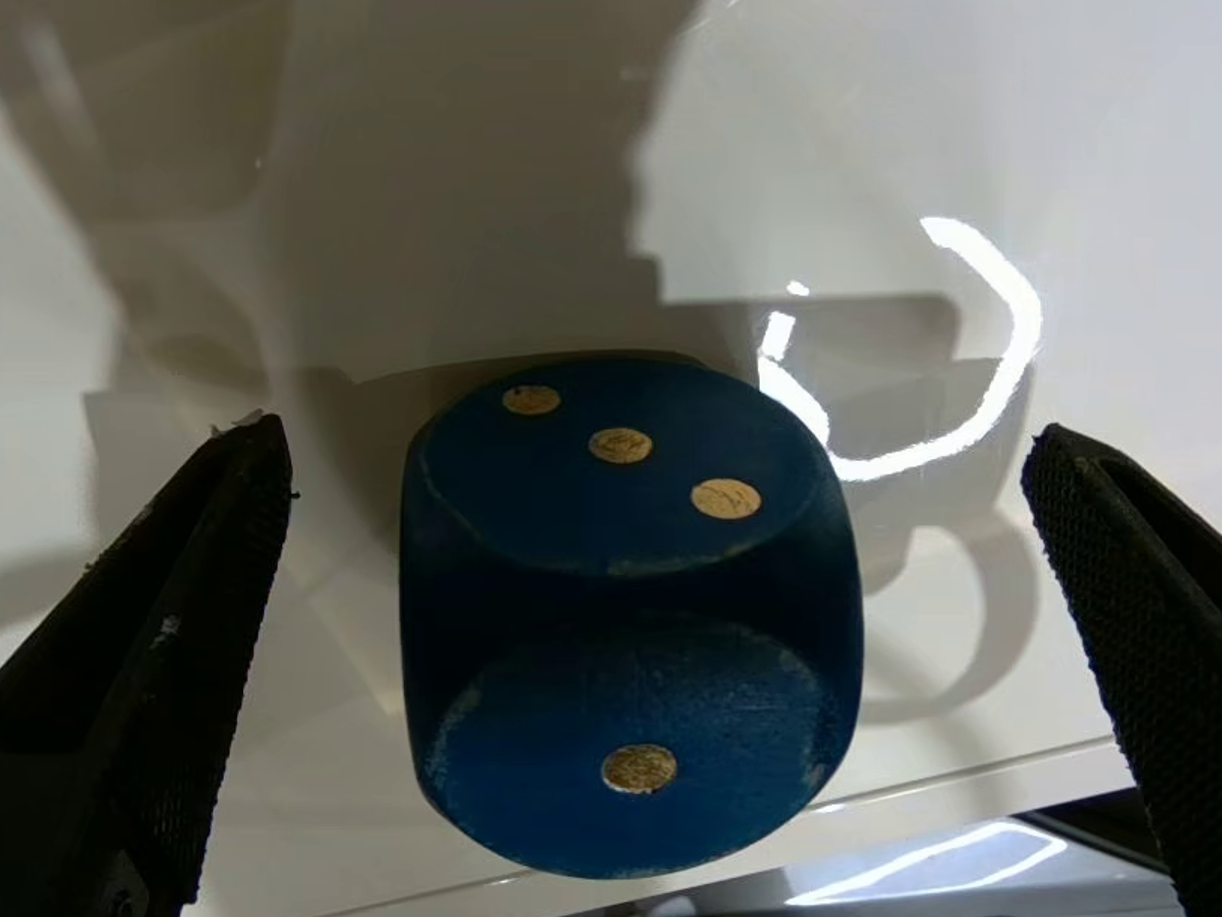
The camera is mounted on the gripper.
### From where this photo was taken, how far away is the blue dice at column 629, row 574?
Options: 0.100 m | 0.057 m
0.100 m

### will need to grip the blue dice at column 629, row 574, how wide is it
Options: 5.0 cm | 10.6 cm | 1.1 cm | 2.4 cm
5.0 cm

